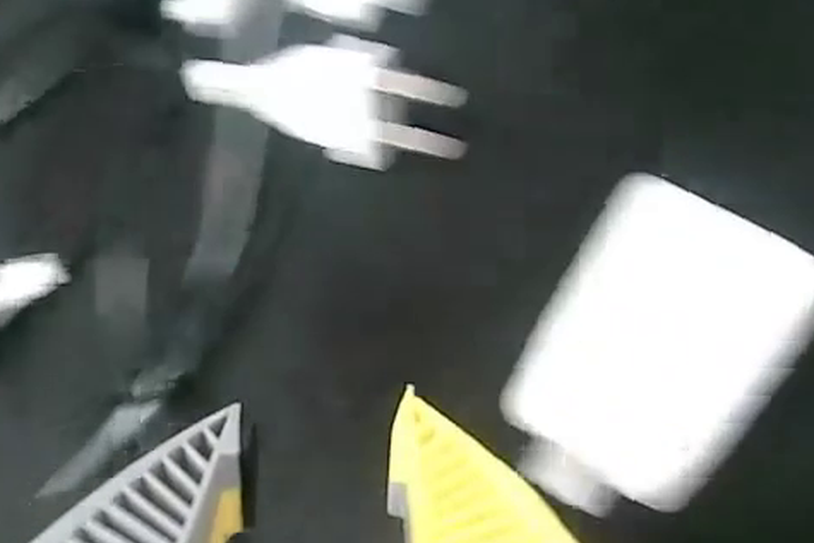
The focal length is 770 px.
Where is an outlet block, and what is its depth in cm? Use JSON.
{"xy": [664, 348], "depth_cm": 14.9}
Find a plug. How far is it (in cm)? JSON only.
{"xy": [321, 91], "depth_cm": 18.0}
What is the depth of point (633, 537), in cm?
14.6
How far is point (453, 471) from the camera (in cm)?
11.2
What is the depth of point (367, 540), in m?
0.16
